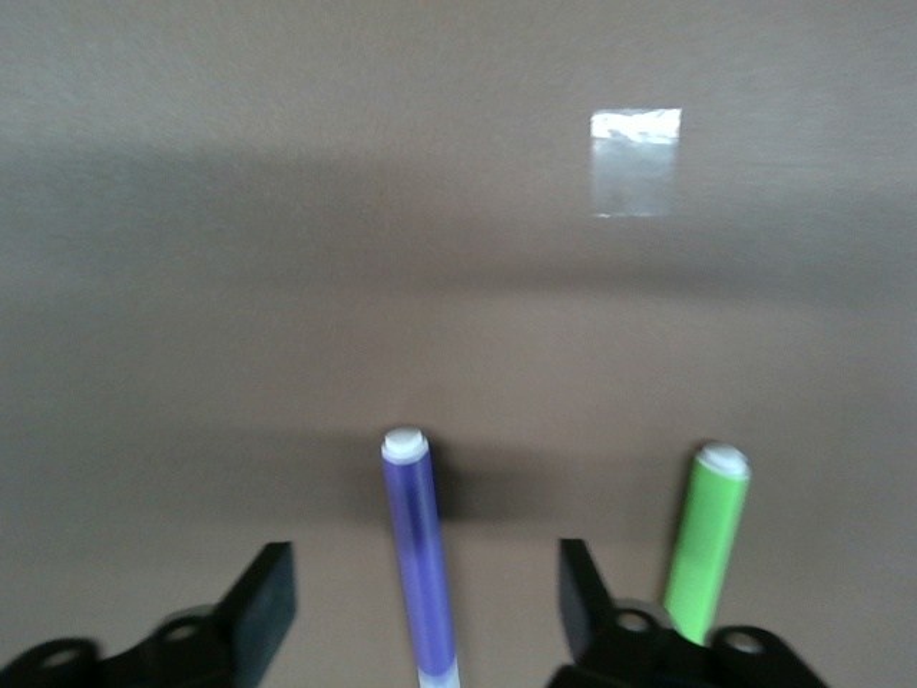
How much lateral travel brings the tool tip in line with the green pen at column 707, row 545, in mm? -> 95 mm to the right
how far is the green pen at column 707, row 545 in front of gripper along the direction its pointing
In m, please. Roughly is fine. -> 0.03 m
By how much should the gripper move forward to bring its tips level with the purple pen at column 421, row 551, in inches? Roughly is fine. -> 1 in
